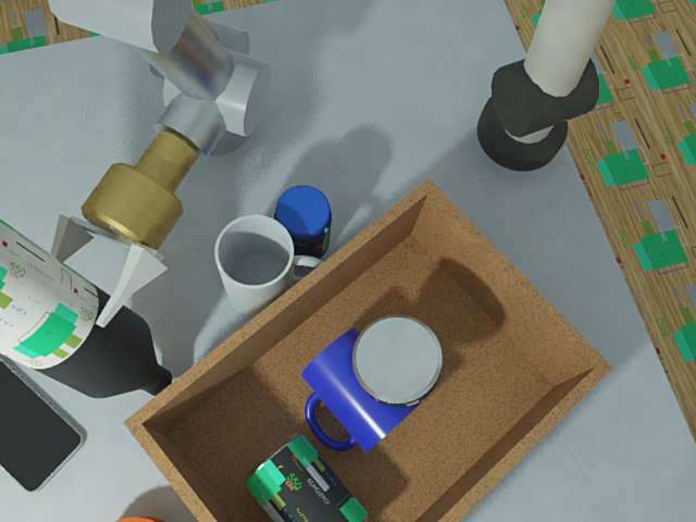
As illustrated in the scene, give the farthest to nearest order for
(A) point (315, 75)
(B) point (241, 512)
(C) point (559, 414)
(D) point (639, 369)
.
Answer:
1. (A) point (315, 75)
2. (D) point (639, 369)
3. (B) point (241, 512)
4. (C) point (559, 414)

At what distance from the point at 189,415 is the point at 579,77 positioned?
21.56 inches

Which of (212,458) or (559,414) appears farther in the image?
(212,458)

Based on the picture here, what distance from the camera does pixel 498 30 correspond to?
94.1 centimetres

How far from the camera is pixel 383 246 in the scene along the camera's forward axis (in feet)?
2.538

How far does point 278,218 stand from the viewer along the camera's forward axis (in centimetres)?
73.0

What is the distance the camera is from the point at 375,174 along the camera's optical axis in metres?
0.859

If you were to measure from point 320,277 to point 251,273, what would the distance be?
0.144 meters

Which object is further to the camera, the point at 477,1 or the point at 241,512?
the point at 477,1

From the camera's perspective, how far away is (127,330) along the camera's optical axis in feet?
2.071

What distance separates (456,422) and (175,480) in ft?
1.008

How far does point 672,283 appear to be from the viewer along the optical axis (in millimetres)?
1563

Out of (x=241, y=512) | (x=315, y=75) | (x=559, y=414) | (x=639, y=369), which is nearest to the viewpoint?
(x=559, y=414)

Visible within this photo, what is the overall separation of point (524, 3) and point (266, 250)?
1.299 m

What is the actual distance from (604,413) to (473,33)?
0.512m

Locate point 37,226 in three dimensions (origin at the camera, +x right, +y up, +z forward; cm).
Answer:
(-35.7, 3.9, 80.9)

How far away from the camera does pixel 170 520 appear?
716 millimetres

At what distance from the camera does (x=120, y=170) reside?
619 mm

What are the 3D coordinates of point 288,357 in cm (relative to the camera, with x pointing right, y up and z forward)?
(-6.5, -10.6, 77.6)

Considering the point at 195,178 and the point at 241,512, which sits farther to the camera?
the point at 195,178

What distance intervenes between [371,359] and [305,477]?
129 mm

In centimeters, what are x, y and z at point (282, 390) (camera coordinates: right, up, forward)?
(-7.1, -14.1, 76.3)

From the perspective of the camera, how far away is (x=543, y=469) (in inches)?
29.80
